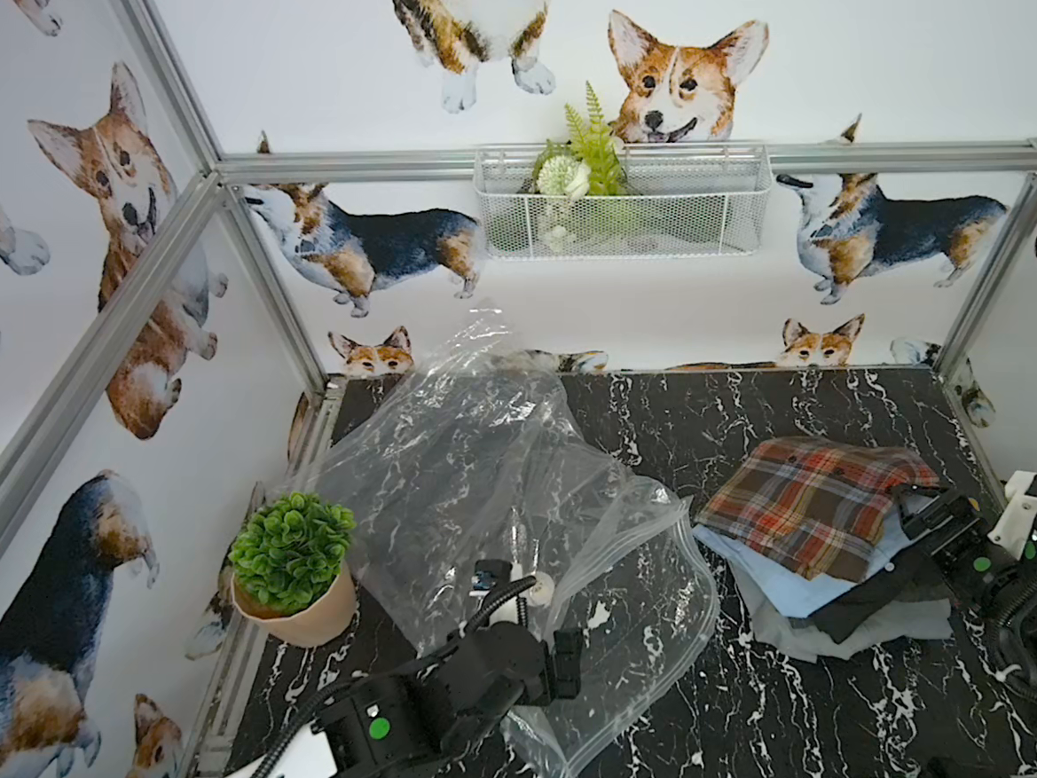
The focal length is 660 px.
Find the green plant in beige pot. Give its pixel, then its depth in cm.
(293, 579), 82.5 cm
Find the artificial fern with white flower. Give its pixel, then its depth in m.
(589, 163), 0.832 m
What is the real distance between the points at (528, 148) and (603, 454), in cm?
48.9
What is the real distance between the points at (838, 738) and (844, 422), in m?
0.537
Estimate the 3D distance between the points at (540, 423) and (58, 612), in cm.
68.5
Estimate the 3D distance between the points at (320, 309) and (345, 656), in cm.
59.2
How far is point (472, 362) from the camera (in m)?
1.157
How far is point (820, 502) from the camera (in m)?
0.891
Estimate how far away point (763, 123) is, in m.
0.928
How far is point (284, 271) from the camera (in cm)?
108.6
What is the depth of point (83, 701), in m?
0.690
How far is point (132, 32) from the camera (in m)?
0.788
